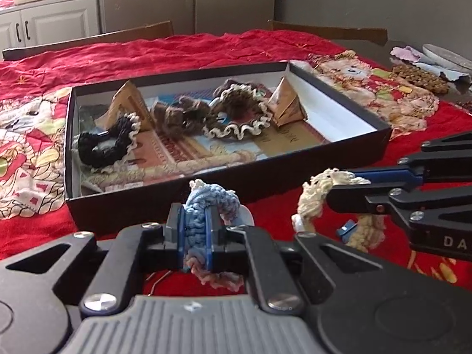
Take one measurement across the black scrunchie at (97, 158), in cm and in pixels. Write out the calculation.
Real size ~ 5.2 cm
Edges: (79, 156), (130, 134)
Size in pixels = sqrt((130 - 79)**2 + (156 - 134)**2) = 56 px
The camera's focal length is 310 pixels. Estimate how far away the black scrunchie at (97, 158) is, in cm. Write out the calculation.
Distance = focal length * real size / size in pixels = 310 * 5.2 / 56 = 28.8 cm
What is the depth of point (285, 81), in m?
0.35
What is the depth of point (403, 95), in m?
0.46
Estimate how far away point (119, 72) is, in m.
0.52
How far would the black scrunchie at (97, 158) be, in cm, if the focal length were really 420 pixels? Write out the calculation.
Distance = focal length * real size / size in pixels = 420 * 5.2 / 56 = 39.0 cm
